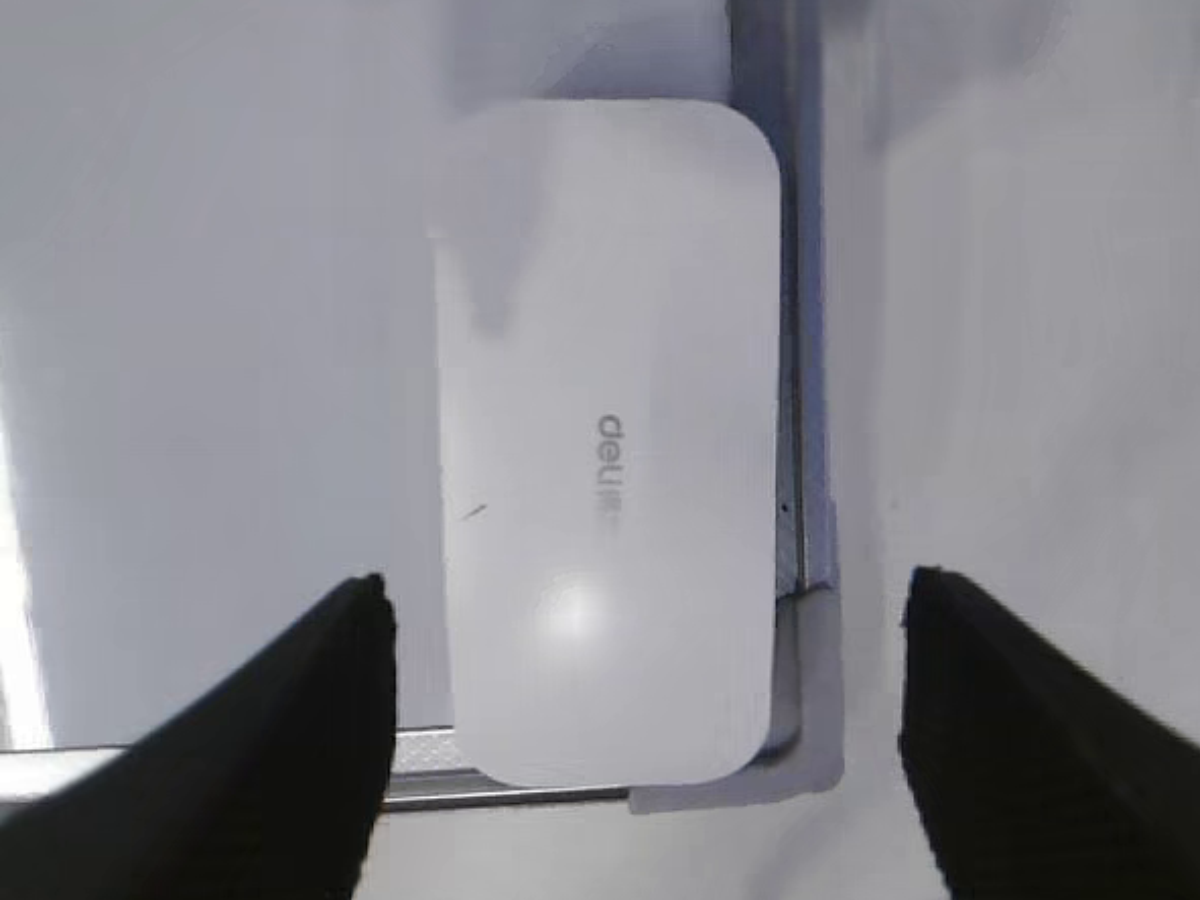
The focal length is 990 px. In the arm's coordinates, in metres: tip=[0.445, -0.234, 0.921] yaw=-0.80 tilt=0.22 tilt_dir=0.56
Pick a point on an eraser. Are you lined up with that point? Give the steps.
Eraser: pixel (606, 500)
Where the gripper would land: (624, 506)
Gap right in the picture ≈ -0.004 m
Gap up in the picture ≈ 0.001 m
Picture right, in the arm's axes = (cos(yaw), sin(yaw)) = (cos(-0.80), sin(-0.80)) = (0.697, -0.717)
Picture up, in the arm's axes = (-sin(yaw), cos(yaw)) = (0.717, 0.697)
Move = gap right · picture right + gap up · picture up = -0.004 · (0.697, -0.717) + 0.001 · (0.717, 0.697) = (-0.002, 0.004) m
Goal = tip + move = (0.445, -0.234) + (-0.002, 0.004) = (0.443, -0.230) m
Distance to move = √((-0.002)² + 0.004²) = 0.004 m
Lined up (within 0.02 m)? 0.004 < 0.02, so yes
